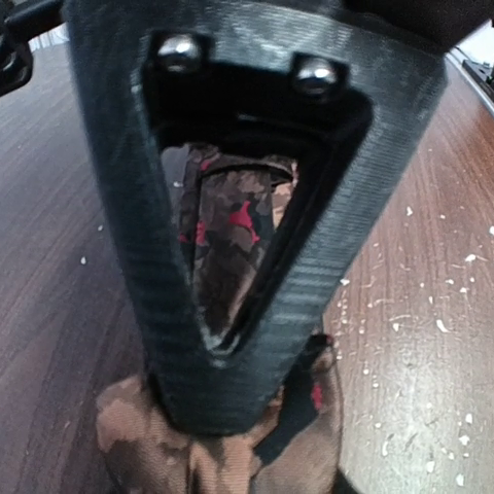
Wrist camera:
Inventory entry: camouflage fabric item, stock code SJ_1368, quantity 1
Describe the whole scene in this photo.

A dark, ridged gripper part with a triangular opening and two shiny metal fasteners fills the middle of the view. Below and behind it is camouflage-patterned fabric in brown, black and red. The fabric is on a dark brown wood-grain surface, with small pale bits scattered on the right.

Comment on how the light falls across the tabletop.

The tabletop is brighter and shinier on the lower right, where it reflects light, and darker on the left.

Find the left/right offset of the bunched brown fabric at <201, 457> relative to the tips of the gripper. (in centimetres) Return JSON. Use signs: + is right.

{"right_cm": -0.6}

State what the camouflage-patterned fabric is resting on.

The camouflage-patterned fabric is resting on a brown wood-grain surface.

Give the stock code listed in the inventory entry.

The stock code listed is SJ_1368.

